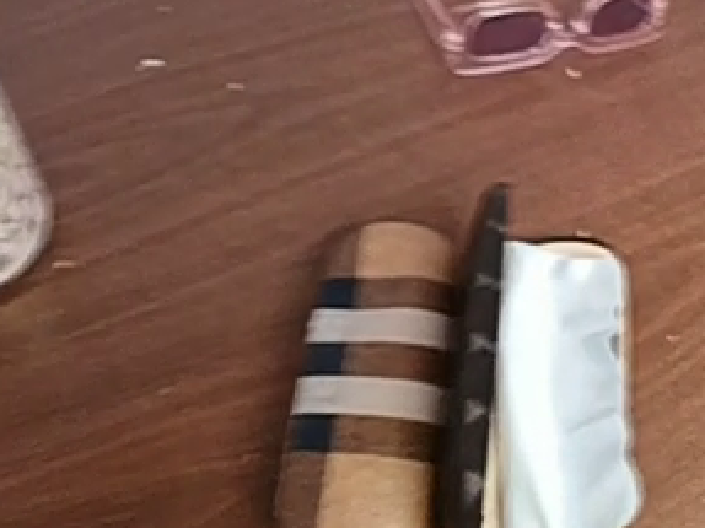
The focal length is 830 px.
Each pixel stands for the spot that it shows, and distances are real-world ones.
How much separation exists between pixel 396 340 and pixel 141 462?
12.5cm

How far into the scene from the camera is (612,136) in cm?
44.9

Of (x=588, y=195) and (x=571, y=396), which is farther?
(x=588, y=195)

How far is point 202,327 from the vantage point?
0.389m

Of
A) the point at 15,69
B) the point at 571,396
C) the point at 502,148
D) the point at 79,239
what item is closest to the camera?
the point at 571,396

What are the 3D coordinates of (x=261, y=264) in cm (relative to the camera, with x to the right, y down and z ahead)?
(-4.5, 0.0, 40.6)

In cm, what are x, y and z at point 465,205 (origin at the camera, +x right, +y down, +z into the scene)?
(5.9, -3.0, 42.6)

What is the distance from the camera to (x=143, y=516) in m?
0.341

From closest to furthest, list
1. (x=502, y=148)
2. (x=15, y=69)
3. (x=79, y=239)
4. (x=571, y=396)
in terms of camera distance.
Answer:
1. (x=571, y=396)
2. (x=79, y=239)
3. (x=502, y=148)
4. (x=15, y=69)

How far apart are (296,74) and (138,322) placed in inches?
6.90

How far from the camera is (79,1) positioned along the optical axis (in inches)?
19.88

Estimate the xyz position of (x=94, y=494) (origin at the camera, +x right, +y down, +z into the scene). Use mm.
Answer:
(-112, 104, 345)

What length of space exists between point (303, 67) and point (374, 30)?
0.053 m

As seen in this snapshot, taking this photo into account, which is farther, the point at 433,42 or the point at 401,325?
the point at 433,42

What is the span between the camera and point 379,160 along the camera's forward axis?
1.442 feet

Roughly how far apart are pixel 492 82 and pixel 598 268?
0.146 m

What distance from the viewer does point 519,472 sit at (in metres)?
0.332

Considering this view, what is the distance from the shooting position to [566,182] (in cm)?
43.3

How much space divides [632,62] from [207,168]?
0.869 ft

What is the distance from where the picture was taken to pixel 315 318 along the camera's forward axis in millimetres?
361

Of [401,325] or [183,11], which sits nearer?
[401,325]

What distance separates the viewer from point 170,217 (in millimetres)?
420

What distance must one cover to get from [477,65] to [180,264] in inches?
8.27
